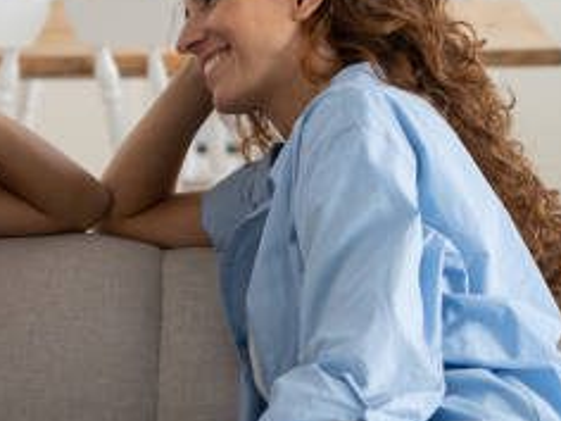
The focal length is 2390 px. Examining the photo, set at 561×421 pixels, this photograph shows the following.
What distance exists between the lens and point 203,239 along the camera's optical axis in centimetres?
246

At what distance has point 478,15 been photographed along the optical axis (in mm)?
3771

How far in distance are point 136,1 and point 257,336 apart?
51.6 inches

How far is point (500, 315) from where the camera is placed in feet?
6.83

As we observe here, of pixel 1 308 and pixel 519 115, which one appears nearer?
pixel 1 308

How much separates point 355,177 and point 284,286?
165 mm

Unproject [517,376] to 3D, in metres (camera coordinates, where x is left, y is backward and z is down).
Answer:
(-0.21, -2.11, 0.15)

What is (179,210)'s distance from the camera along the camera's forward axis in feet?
8.15

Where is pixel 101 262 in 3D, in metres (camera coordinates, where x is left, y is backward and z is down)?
(0.18, -2.45, 0.05)

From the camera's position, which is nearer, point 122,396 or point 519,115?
point 122,396

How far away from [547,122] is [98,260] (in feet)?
9.26

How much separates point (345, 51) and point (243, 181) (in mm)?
195

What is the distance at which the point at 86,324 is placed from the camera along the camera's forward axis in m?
2.42

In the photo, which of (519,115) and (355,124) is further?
(519,115)

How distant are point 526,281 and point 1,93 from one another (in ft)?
4.66

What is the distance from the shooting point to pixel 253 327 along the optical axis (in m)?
2.15

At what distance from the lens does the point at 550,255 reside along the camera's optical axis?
233cm

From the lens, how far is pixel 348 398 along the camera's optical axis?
1933 millimetres

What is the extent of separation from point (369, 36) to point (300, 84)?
78 mm

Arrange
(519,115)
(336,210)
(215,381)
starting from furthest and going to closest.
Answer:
(519,115)
(215,381)
(336,210)

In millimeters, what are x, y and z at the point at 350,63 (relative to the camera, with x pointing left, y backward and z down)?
(-65, -2246, -138)

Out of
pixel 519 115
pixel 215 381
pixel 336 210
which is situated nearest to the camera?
pixel 336 210

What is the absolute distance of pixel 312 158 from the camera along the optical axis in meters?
2.06
